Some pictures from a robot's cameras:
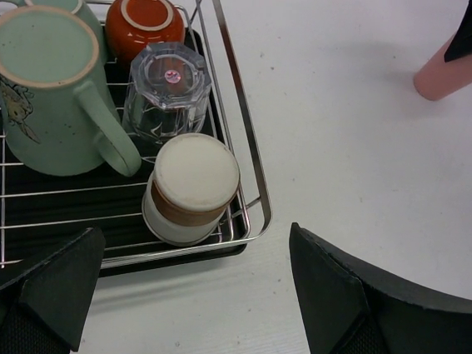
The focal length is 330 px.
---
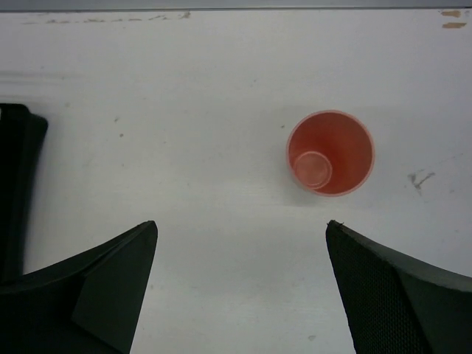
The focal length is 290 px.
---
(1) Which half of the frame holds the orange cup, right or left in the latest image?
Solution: right
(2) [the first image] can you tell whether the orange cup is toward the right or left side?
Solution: left
